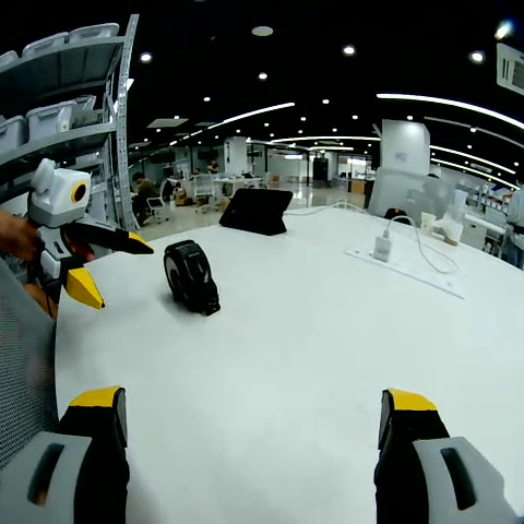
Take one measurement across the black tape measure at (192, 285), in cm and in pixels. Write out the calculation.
Actual span ~ 10.2 cm
Endpoints: (178, 242), (201, 312)
Span in pixels = sqrt((201 - 178)**2 + (312 - 242)**2) = 74 px
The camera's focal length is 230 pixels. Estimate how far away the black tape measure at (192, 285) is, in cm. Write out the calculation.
Depth = focal length * actual span / span in pixels = 230 * 10.2 / 74 = 31.7 cm
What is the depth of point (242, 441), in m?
0.15
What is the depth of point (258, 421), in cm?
16.3
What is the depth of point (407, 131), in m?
3.44
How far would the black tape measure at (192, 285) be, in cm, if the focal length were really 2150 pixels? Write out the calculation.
Depth = focal length * actual span / span in pixels = 2150 * 10.2 / 74 = 296.4 cm
